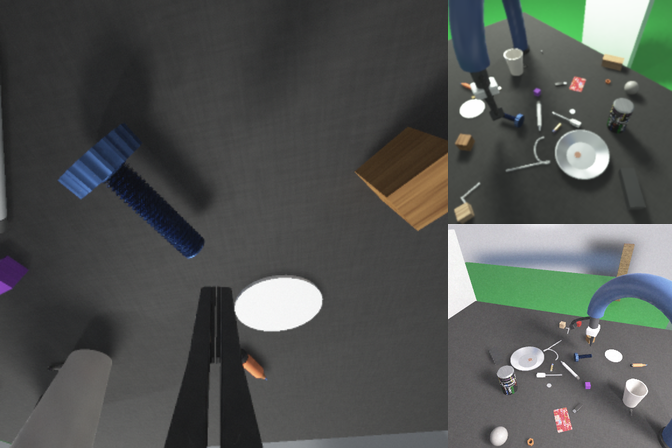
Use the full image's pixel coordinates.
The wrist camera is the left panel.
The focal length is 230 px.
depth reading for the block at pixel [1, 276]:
19.5 cm
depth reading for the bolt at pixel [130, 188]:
13.7 cm
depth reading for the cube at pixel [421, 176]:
12.6 cm
